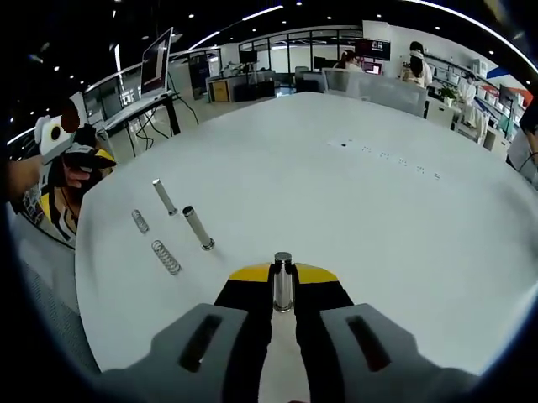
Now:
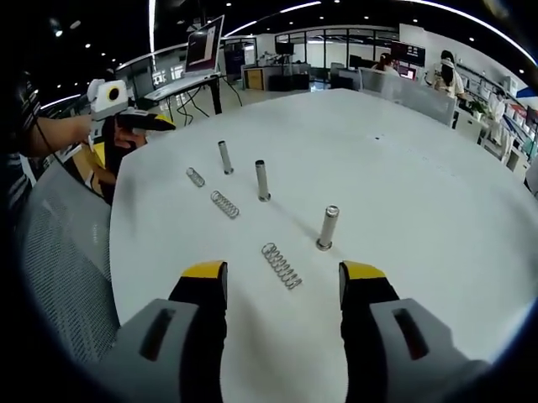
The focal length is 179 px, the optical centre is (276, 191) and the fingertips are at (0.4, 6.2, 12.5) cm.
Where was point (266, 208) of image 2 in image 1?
[208, 258]
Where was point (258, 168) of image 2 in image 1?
[188, 216]
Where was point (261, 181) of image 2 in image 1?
[196, 230]
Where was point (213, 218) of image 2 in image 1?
[156, 274]
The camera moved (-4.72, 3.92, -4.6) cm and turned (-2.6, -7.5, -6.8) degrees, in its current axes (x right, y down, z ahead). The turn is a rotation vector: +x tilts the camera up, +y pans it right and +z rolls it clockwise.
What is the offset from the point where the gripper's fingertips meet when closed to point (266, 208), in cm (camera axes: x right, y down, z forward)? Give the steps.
Same point in image 1: (208, 258)
Lens distortion: too large to triangulate
Estimated depth ≈ 24.2 cm
Right of the camera = (x - centre x) × depth / focal length = (266 - 276) × 24.2 / 179 = -1.4 cm
Down from the camera = (y - centre y) × depth / focal length = (208 - 191) × 24.2 / 179 = 2.3 cm
From the fingertips = (right, down, depth) - fingertips = (-1.4, 2.3, 24.2) - (0.4, 6.2, 12.5) = (-1.8, -3.9, 11.7) cm
Would closing now pinch that exact spot? no
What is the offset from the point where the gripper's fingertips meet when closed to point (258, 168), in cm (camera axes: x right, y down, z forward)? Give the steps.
Same point in image 1: (188, 216)
Lens distortion: too large to triangulate
Estimated depth ≈ 21.6 cm
Right of the camera = (x - centre x) × depth / focal length = (258 - 276) × 21.6 / 179 = -2.2 cm
Down from the camera = (y - centre y) × depth / focal length = (168 - 191) × 21.6 / 179 = -2.8 cm
From the fingertips = (right, down, depth) - fingertips = (-2.2, -2.8, 21.6) - (0.4, 6.2, 12.5) = (-2.6, -9.0, 9.1) cm
Would closing now pinch that exact spot? no
